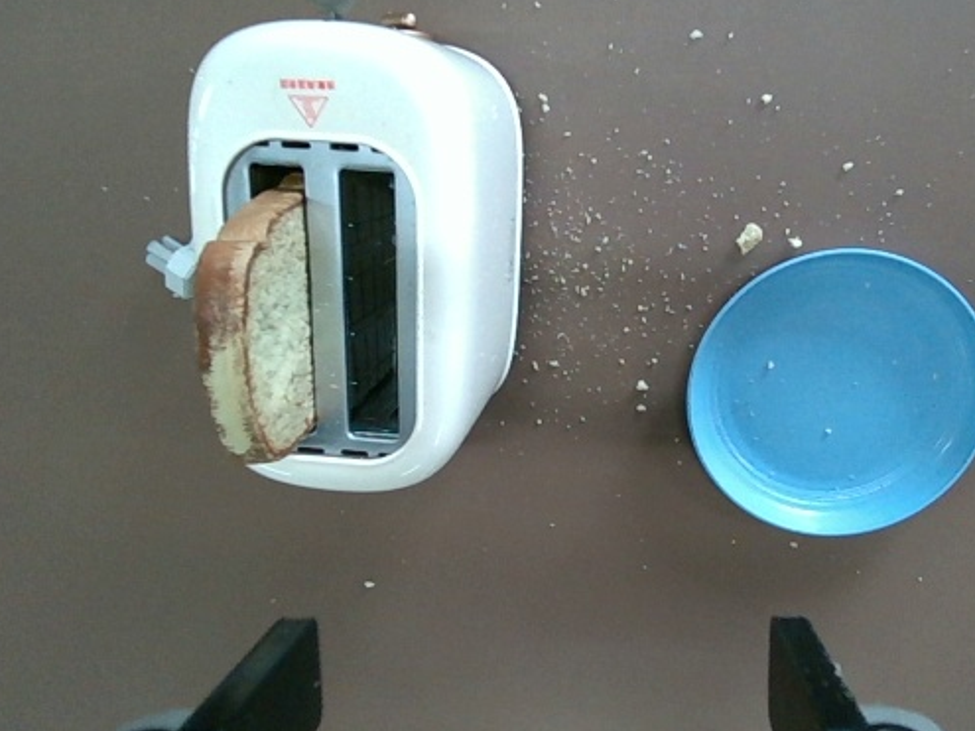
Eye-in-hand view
1. In a 1x2 grid whose cells are indexed by decreasing x, which cell contains the empty blue plate at 844,389, column 0 or column 1?
Column 0.
2. In which direction, left or right, would the empty blue plate at 844,389 travel across the frame if it were brought toward the middle?
Left.
3. Which side of the white toaster at 450,182 do I put my fingers on to slide it closer to the gripper, right or left, in the camera view?
Left.
4. Which gripper side, right or left, should face away from the white toaster at 450,182 for a sideways push, as the camera sees it?
Right.
